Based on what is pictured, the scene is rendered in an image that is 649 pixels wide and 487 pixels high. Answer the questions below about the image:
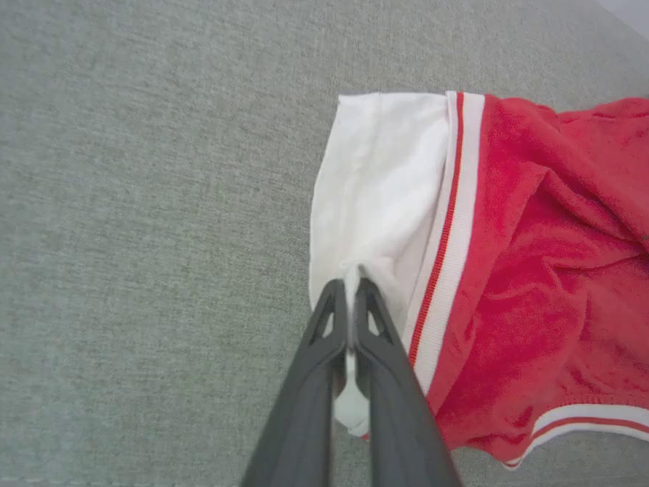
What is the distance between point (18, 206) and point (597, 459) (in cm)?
28.0

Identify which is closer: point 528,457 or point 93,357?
point 93,357

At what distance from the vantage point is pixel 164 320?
124 mm

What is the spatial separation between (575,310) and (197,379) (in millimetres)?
152

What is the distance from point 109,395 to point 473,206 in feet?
0.491

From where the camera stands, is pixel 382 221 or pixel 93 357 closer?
pixel 93 357

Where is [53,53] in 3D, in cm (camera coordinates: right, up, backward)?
(-9.5, 6.7, -13.6)

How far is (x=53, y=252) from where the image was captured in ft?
0.396

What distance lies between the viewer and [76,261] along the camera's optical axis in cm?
12.2

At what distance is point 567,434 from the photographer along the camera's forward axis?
6.49 inches

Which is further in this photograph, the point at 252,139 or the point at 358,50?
the point at 358,50

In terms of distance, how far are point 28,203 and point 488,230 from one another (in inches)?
6.52

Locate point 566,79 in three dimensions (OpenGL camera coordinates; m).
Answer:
(0.167, 0.114, -0.231)

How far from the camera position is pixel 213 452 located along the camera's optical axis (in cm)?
12.0

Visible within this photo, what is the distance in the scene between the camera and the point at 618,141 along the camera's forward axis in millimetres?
212

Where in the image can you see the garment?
[591,276]

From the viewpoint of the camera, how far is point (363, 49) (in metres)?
0.177

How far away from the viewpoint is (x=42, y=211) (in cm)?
12.2
